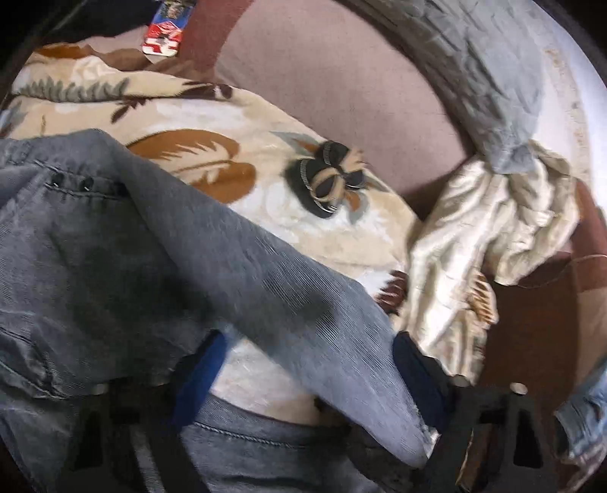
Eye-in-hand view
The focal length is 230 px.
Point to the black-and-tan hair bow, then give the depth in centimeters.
(330, 182), 22 cm
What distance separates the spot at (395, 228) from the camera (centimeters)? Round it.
About 27 cm
